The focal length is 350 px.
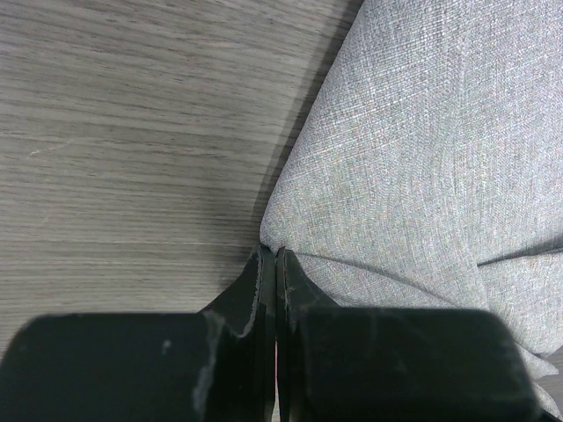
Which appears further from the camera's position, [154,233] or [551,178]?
[551,178]

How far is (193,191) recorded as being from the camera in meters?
0.133

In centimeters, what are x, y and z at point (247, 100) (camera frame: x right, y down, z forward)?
(-1.3, -4.1, 12.5)

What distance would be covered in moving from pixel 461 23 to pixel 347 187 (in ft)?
0.256

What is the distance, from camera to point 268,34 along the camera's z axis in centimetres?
11.8

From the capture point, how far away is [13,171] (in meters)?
0.112

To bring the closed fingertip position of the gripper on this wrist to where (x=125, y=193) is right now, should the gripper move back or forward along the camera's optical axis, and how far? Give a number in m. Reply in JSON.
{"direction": "back", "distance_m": 0.023}

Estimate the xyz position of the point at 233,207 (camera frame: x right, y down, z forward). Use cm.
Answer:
(-2.0, -0.2, 14.1)

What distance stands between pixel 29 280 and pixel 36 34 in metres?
0.085

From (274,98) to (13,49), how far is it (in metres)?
0.081

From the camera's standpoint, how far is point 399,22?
0.127 m

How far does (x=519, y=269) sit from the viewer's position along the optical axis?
0.204 metres

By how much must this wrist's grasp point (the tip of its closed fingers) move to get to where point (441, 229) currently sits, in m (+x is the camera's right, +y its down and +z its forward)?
(0.084, -0.010, 0.024)

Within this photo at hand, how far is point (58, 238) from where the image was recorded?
125 mm

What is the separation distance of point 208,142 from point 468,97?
0.374 ft

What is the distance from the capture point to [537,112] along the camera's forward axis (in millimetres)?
166

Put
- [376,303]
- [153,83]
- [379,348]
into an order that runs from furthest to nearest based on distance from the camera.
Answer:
[376,303], [153,83], [379,348]

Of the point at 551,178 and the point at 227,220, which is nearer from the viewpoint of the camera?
the point at 227,220

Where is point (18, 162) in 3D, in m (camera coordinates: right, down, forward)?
(-0.086, -0.017, 0.112)

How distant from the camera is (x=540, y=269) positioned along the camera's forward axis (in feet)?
0.684

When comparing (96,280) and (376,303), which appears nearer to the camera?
(96,280)

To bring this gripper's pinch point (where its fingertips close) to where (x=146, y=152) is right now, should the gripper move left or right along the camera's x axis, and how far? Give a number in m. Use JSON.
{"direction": "left", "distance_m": 0.045}

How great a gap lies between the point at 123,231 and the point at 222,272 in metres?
0.044

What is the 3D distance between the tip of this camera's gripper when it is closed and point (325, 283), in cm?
3.3

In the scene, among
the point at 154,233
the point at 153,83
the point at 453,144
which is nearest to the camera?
the point at 153,83

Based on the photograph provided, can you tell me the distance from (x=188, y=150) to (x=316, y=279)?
0.083m

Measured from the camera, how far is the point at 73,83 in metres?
0.108
